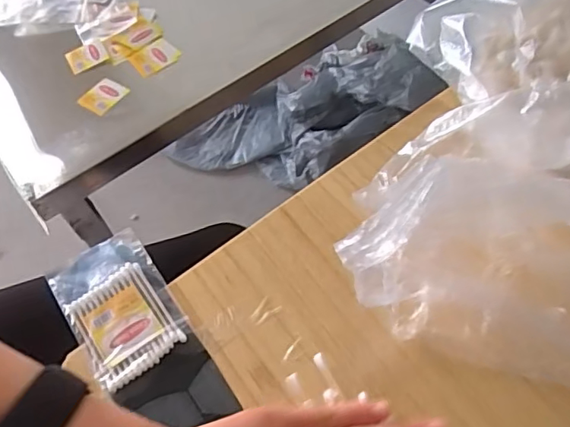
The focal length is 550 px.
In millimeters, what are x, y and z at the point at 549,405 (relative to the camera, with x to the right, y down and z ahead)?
(151, 110, 313)

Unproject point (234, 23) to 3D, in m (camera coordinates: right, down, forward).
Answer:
(-0.058, -0.219, 0.631)

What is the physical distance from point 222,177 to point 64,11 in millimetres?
497

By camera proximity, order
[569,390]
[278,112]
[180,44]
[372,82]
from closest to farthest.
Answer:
1. [569,390]
2. [180,44]
3. [372,82]
4. [278,112]

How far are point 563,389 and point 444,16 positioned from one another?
10.53 inches

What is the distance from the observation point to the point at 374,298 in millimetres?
294

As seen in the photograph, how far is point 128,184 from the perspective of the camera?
1.088m

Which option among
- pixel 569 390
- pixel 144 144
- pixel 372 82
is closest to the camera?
pixel 569 390

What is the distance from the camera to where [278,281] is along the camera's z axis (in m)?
0.373

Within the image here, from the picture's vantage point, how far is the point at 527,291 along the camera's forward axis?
330 millimetres

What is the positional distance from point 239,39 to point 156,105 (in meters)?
0.128

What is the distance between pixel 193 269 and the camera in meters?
0.385

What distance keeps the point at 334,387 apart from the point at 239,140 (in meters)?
0.845

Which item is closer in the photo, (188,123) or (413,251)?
(413,251)

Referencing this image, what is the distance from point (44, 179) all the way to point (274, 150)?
0.601 meters

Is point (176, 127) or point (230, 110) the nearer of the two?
point (176, 127)

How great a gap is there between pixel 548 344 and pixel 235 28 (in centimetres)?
47.1

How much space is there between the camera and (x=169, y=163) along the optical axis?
109.6 centimetres

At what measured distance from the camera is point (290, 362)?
1.123ft

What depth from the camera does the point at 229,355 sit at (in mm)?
348

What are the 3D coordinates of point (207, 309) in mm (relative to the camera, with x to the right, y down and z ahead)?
(-52, 65, 367)

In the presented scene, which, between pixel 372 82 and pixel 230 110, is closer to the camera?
pixel 372 82

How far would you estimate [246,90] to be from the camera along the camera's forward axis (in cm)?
59.1
